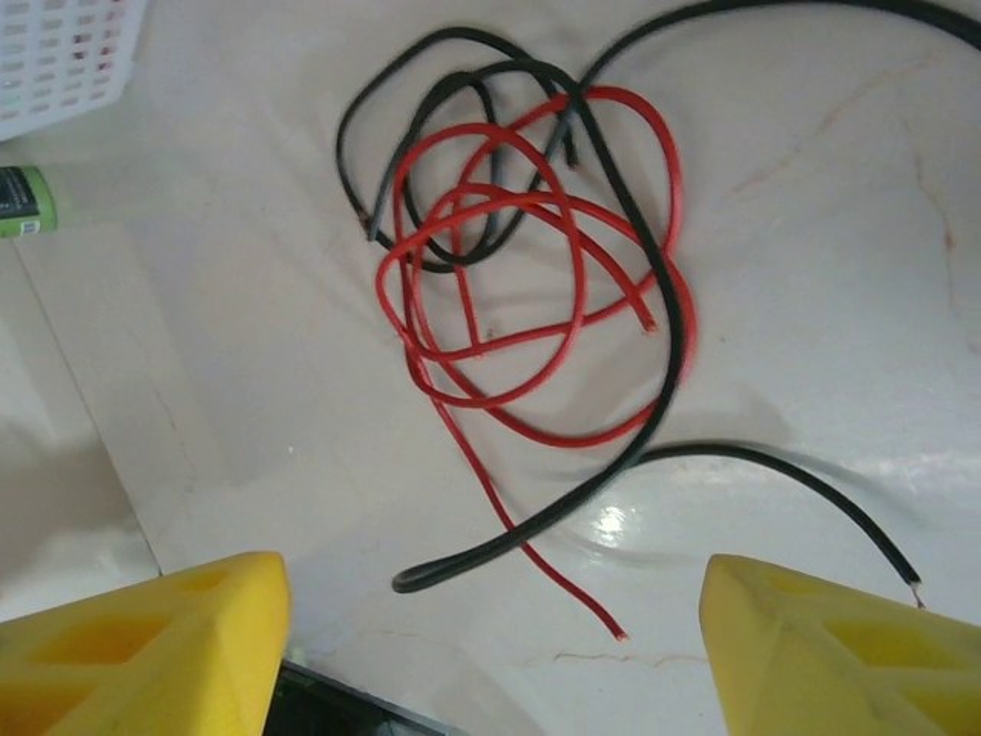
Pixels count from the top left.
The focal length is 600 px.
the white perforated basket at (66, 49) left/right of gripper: left
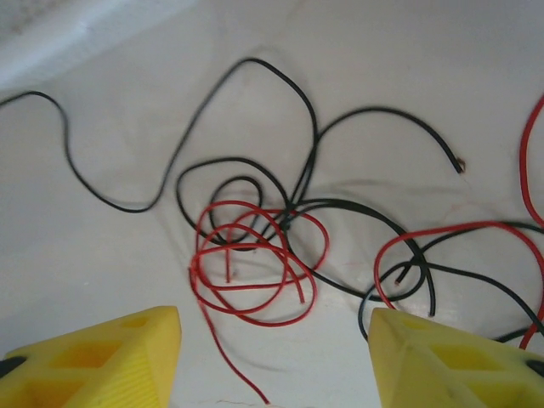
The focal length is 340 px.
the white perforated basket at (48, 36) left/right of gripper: left
